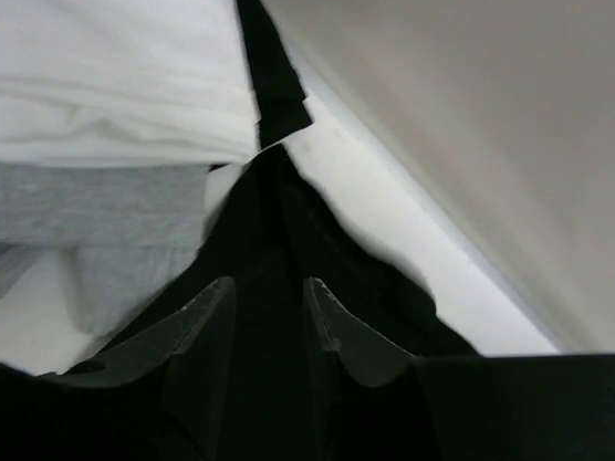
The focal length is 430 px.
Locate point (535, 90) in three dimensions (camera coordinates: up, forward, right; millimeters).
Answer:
(100, 316, 162)

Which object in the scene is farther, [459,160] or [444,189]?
[444,189]

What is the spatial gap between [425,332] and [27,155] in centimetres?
32.6

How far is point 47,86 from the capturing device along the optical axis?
185mm

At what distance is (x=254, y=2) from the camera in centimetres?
30.0

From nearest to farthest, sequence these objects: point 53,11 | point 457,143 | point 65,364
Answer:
point 53,11, point 65,364, point 457,143

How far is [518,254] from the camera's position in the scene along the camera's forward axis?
1.512ft

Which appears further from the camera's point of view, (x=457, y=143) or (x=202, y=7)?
(x=457, y=143)

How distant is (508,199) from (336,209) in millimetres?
170

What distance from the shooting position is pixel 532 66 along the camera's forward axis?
1.000 feet

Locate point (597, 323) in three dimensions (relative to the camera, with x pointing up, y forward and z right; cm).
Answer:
(-10.3, 48.9, 31.9)

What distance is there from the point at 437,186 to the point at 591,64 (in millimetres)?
166

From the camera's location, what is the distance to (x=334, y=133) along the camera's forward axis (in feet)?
1.207

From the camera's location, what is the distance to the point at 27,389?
37 mm

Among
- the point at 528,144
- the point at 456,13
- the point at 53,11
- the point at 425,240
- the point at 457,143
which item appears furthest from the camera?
the point at 425,240

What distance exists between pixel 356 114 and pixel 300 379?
0.230m

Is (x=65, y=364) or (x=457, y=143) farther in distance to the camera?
(x=457, y=143)

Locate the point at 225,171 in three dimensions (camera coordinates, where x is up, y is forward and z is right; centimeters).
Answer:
(4.1, 30.1, -5.8)

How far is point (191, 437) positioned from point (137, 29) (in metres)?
0.196

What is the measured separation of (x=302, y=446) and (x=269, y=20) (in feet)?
0.989

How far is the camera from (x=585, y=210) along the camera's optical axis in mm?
377

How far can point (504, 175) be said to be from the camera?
1.270ft

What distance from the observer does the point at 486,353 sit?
1.427 ft
